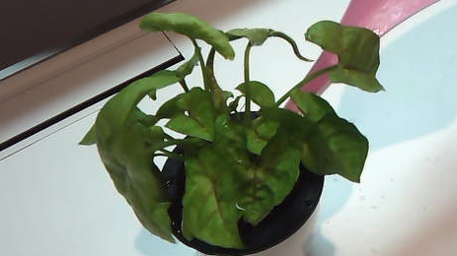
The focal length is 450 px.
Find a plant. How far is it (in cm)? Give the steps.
Pixel: (243, 159)
Edge pixels: (94, 124), (366, 138)
Size in the image = √((366 - 94)² + (138 - 124)²) = 272 px
True size ≈ 15.5 cm
Distance from the camera = focal length · true size / size in the image = 450 · 15.5 / 272 = 25.6 cm
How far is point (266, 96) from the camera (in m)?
0.32
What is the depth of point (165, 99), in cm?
60.0
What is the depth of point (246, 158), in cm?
27.3
